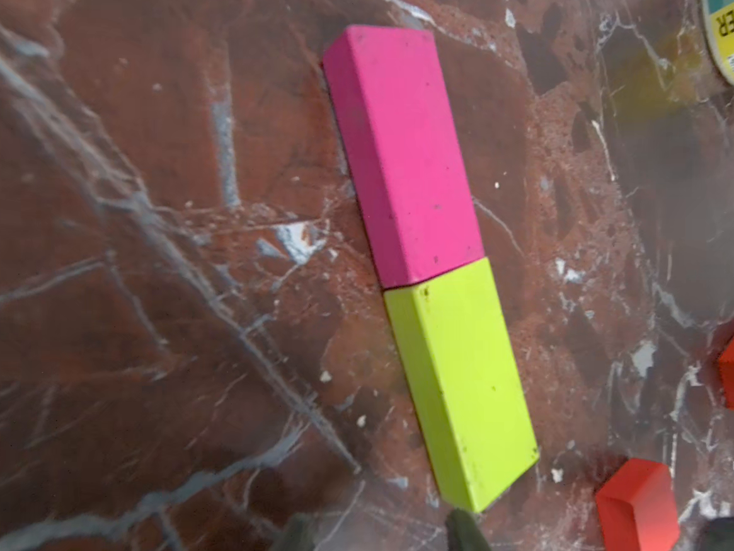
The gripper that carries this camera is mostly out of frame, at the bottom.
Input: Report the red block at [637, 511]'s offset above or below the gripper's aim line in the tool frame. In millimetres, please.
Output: 51 down
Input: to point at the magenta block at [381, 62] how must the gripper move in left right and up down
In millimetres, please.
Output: 0 right; 88 up
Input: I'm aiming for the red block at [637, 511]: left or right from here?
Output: right
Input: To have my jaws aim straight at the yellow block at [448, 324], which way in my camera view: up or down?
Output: up
